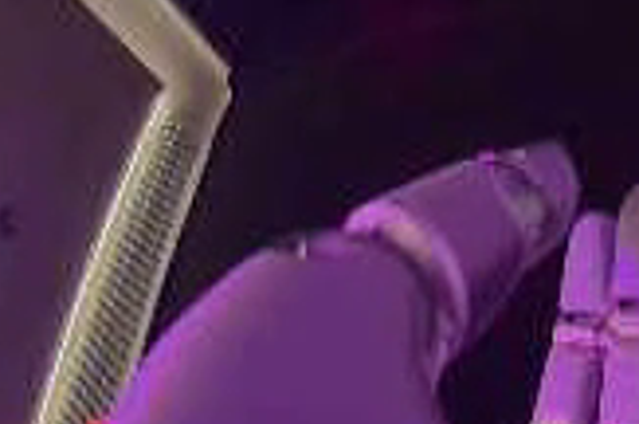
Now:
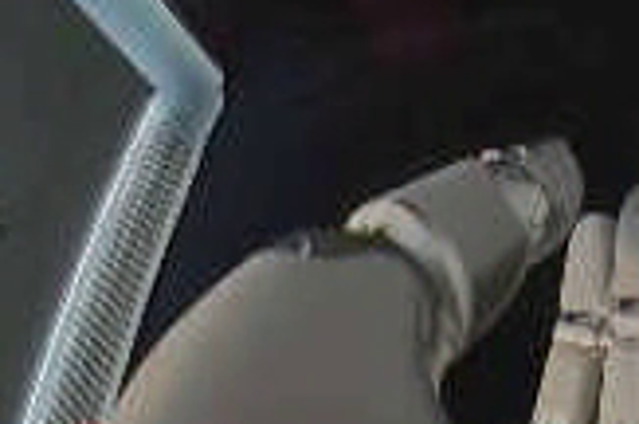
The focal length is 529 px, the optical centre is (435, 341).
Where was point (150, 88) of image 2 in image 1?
[158, 85]
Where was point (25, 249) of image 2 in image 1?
[35, 248]
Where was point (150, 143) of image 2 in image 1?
[158, 139]
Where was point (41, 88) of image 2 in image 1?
[48, 89]
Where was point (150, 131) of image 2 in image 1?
[158, 128]
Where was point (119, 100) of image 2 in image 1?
[128, 97]
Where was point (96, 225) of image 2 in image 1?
[105, 224]
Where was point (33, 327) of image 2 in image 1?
[44, 326]
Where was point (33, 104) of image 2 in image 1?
[41, 105]
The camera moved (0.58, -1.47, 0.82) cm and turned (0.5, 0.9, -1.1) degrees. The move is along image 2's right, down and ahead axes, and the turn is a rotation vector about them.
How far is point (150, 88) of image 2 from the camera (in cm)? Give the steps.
Same point in image 1: (158, 85)
Lens distortion: too large to triangulate
Estimated depth ≈ 162.7 cm
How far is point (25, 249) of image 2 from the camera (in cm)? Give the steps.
Same point in image 1: (35, 248)
Lens distortion: too large to triangulate
Estimated depth ≈ 126.9 cm
